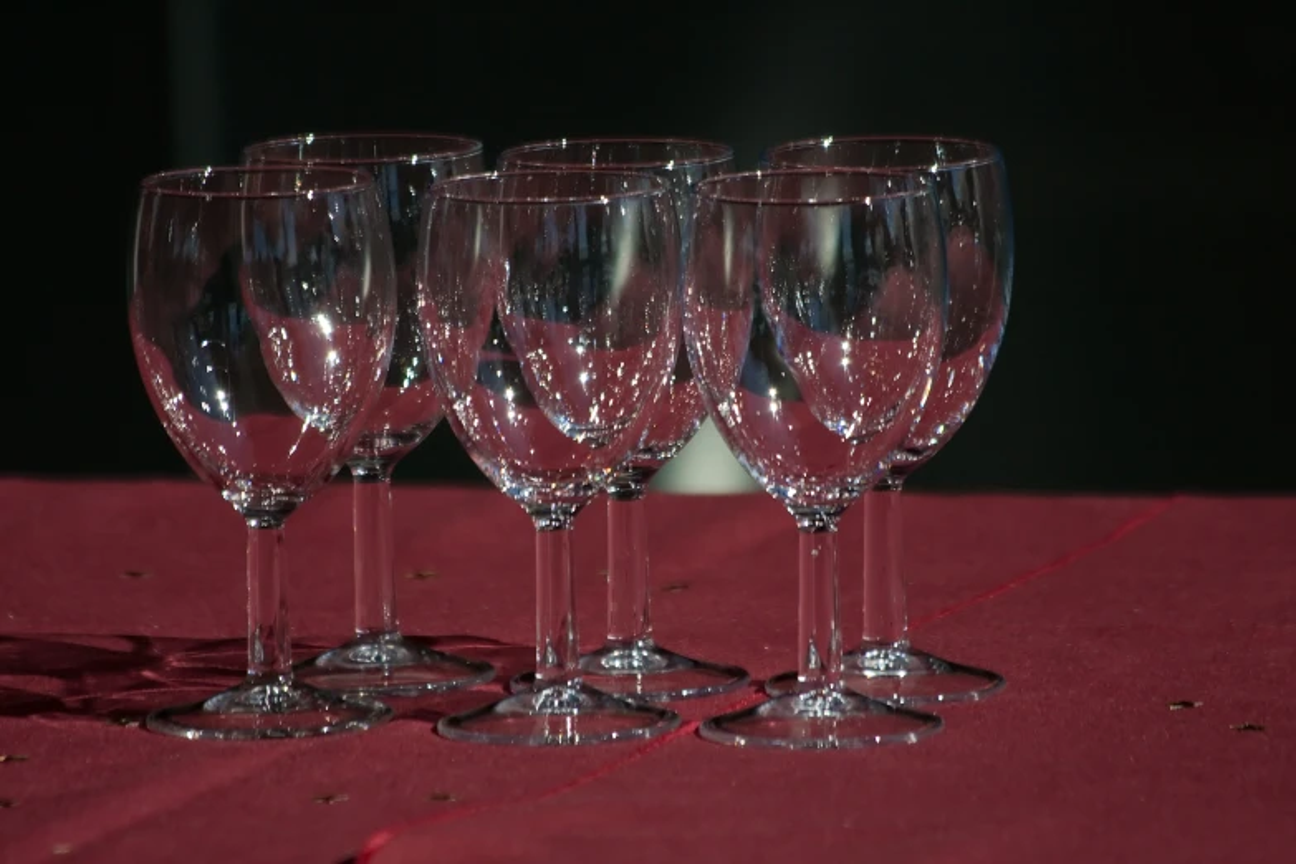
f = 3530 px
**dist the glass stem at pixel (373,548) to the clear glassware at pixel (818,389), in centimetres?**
18.0 centimetres

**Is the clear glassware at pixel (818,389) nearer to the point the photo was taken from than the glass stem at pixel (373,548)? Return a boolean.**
True

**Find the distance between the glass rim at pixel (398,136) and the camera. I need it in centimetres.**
97.7 centimetres

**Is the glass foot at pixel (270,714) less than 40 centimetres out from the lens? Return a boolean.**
False

